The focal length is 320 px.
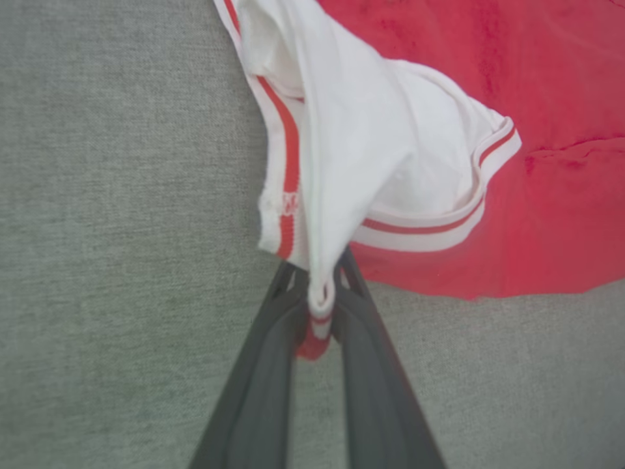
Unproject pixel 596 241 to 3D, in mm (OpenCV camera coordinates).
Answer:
(183, 5, 189)

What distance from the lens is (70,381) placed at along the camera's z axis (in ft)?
0.383

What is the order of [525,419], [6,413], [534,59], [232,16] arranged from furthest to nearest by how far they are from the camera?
[534,59], [525,419], [232,16], [6,413]

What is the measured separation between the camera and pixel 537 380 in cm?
16.7

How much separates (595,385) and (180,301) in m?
0.241

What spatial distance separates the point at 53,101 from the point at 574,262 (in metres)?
0.278

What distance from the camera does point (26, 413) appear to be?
0.368 feet

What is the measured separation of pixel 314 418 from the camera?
136mm

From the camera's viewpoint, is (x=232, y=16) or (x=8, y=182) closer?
(x=8, y=182)

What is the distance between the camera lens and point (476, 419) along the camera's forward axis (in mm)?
156

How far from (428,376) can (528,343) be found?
0.066 m

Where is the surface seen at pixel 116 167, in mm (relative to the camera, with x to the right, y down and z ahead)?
(-77, -27, 128)

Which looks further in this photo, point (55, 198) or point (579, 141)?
point (579, 141)

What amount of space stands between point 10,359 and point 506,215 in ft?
0.753

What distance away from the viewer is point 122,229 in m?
0.126

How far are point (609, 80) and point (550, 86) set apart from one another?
71mm

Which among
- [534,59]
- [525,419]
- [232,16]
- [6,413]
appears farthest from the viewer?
[534,59]

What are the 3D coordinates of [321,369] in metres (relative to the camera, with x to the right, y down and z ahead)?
(0.004, 0.058, 0.139)

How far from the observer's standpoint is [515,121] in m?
0.182

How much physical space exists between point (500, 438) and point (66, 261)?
21.6 cm

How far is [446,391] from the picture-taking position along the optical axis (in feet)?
0.501

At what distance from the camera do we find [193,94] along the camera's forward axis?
13.9 cm

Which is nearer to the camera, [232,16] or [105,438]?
[105,438]
